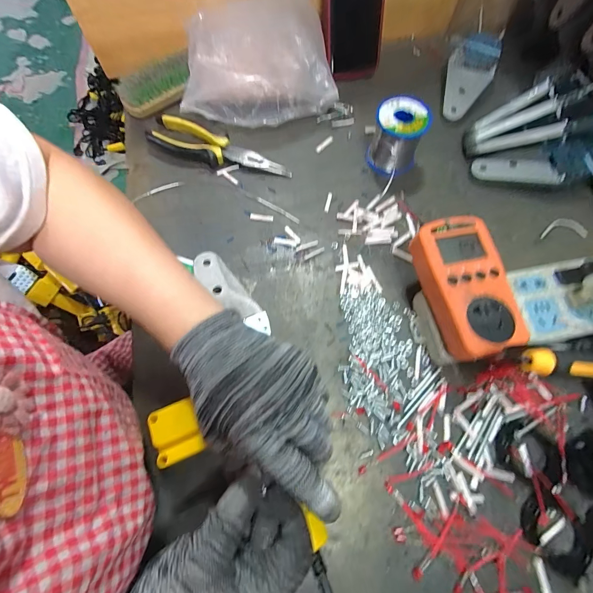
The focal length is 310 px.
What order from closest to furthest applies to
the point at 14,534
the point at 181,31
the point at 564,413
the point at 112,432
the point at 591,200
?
the point at 14,534, the point at 112,432, the point at 564,413, the point at 591,200, the point at 181,31

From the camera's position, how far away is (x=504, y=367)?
0.318 m

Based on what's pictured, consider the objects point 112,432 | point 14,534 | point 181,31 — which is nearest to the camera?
point 14,534

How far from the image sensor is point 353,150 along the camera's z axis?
1.438ft

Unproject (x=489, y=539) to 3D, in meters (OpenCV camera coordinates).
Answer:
(0.163, 0.206, 0.265)

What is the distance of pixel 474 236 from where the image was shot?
0.298 metres

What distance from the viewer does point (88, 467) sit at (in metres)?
0.192

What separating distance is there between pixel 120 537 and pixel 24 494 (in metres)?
0.062

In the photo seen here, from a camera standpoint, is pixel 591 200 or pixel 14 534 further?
pixel 591 200

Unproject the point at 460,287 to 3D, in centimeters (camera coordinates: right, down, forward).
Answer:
(14.6, -0.8, 27.8)

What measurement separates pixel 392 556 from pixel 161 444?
8.41 inches

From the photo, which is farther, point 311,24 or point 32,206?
point 311,24

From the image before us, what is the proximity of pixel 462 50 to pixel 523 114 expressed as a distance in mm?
175

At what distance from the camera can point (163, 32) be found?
438mm

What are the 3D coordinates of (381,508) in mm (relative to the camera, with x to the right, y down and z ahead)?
(76, 188, 277)

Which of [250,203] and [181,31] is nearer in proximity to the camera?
[250,203]

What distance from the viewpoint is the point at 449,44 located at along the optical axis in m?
0.521

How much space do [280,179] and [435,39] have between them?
1.311ft

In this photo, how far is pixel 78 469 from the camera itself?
0.614ft

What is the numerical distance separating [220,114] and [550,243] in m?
0.452

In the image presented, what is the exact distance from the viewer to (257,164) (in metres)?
0.413

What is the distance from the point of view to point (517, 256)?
38.5cm

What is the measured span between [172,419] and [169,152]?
340 millimetres
